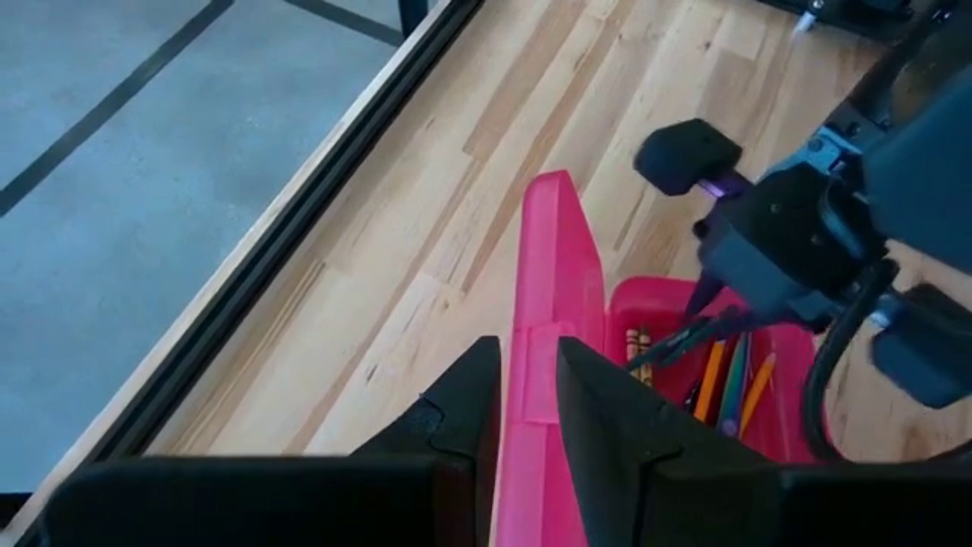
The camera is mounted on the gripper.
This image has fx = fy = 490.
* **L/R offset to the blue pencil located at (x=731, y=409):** right by 15.8 centimetres
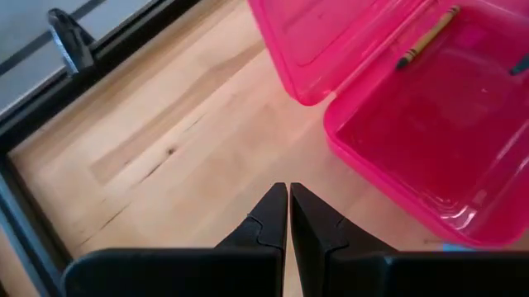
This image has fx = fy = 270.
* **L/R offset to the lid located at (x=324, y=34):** right by 3.3 centimetres
